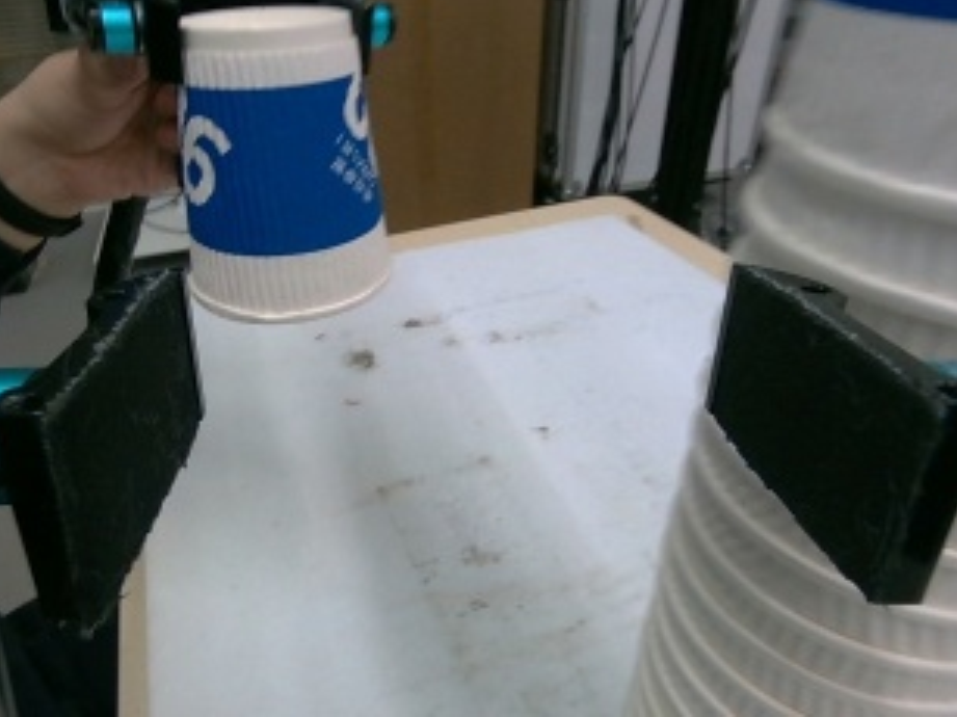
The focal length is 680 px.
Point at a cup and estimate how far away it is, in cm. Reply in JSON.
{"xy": [278, 173], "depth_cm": 21.3}
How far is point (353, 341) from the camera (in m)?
0.566
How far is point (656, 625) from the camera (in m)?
0.193
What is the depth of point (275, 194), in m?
0.216
